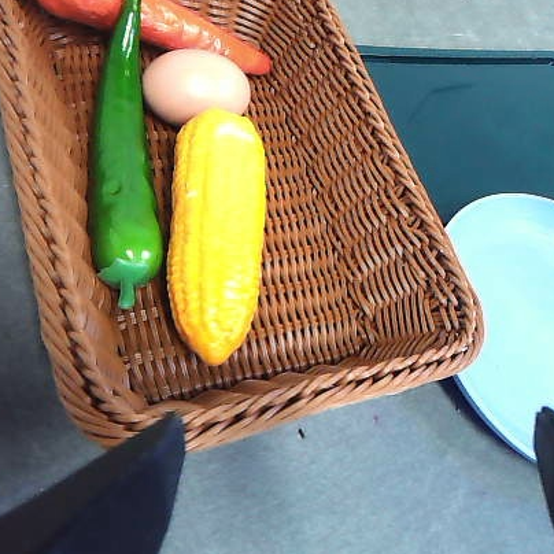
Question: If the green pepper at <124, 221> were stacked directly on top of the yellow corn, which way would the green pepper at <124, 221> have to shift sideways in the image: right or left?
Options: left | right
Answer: right

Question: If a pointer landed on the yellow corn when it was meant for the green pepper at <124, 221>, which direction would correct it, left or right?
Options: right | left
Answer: left

